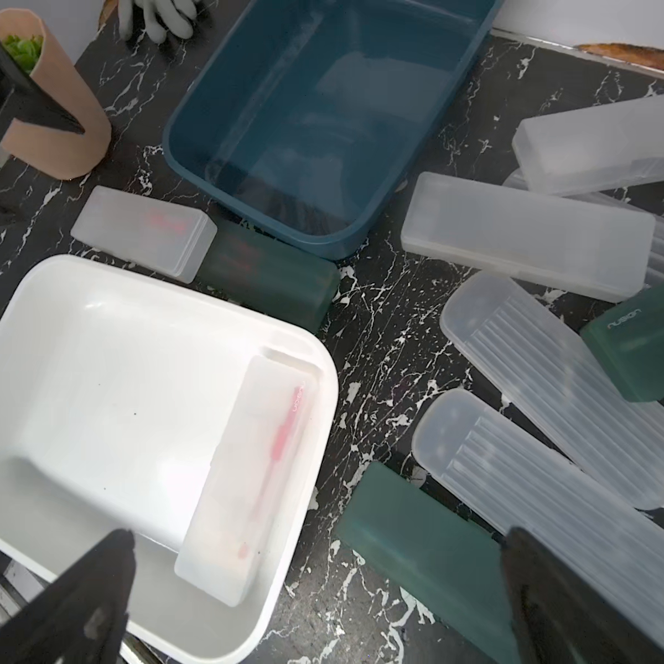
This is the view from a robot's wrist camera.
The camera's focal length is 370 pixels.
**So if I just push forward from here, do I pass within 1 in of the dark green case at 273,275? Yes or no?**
No

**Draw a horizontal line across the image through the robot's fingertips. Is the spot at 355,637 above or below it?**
Below

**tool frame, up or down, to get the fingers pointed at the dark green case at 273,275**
Down

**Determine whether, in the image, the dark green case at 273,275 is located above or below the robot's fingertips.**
Above

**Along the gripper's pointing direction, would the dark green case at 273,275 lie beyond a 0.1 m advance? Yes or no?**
Yes

